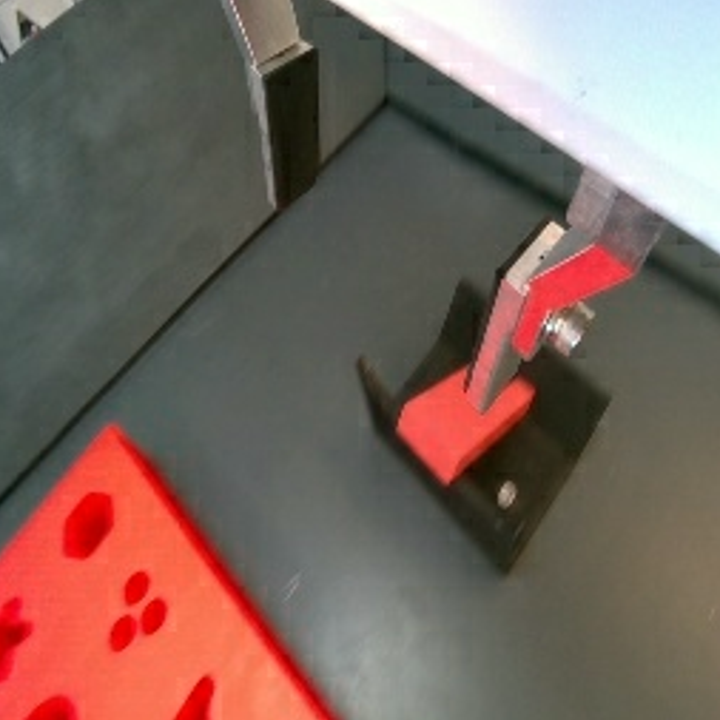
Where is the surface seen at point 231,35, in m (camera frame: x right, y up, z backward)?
(-0.124, 0.236, -0.426)

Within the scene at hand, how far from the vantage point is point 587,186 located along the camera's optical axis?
0.294 feet

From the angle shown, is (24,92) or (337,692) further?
(24,92)

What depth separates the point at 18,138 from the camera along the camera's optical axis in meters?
0.368

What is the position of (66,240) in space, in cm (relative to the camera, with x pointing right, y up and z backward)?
(-26.0, 8.0, -38.5)

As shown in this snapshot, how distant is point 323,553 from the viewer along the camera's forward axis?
1.028 feet

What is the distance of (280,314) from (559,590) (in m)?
0.274

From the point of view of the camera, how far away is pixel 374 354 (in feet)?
1.222

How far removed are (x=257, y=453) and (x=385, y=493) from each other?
0.350 ft

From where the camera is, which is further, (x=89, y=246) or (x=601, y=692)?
(x=89, y=246)

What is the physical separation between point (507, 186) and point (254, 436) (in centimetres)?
28.7

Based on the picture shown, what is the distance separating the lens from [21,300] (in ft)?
1.232

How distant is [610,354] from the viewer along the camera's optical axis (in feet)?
1.096

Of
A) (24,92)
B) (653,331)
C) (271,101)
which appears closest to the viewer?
(271,101)

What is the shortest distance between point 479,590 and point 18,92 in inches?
18.36

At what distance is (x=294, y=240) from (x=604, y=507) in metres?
0.315

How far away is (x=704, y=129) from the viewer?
0.061m

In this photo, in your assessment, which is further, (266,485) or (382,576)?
(266,485)

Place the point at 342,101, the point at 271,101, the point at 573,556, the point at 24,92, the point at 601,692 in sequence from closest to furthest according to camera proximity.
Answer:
the point at 271,101, the point at 601,692, the point at 573,556, the point at 24,92, the point at 342,101

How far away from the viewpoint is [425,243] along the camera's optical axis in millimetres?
411

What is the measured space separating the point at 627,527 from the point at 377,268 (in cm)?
24.4

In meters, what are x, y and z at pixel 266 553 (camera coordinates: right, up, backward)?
(-0.068, -0.105, -0.321)

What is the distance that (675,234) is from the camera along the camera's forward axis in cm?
34.1
